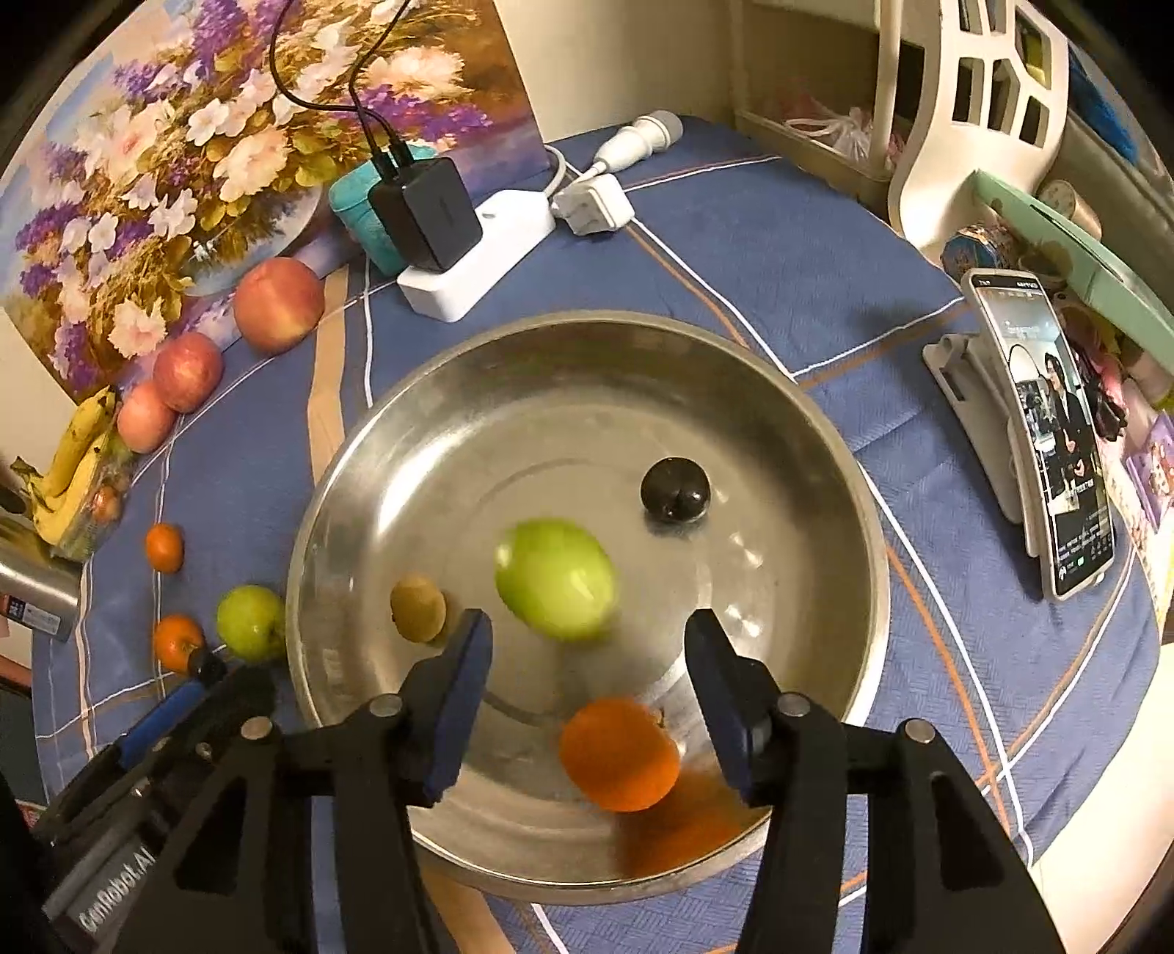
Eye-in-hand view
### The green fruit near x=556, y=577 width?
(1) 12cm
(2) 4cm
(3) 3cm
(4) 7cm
(2) 4cm

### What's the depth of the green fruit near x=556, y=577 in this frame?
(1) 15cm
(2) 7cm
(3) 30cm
(1) 15cm

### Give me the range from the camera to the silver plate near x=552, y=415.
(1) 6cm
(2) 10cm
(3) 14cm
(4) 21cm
(4) 21cm

